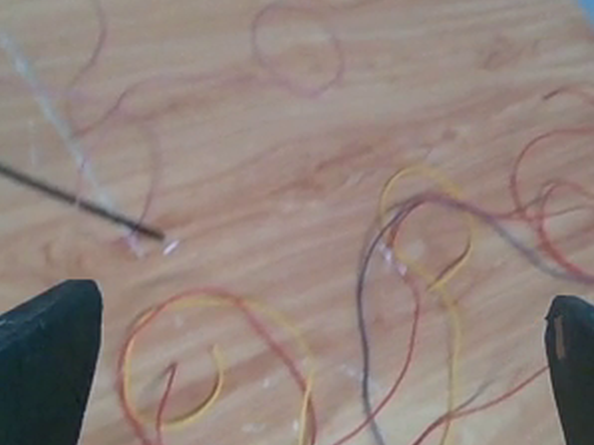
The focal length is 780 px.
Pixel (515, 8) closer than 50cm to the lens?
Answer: No.
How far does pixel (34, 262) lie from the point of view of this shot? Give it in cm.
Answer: The camera is 43.1cm from pixel (34, 262).
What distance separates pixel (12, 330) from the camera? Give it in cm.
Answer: Close to 11.7cm.
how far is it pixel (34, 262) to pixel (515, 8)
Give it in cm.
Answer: Looks like 51.0cm.
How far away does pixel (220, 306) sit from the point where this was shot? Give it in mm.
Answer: Its depth is about 467mm.
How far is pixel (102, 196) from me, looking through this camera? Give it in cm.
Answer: Roughly 46.4cm.
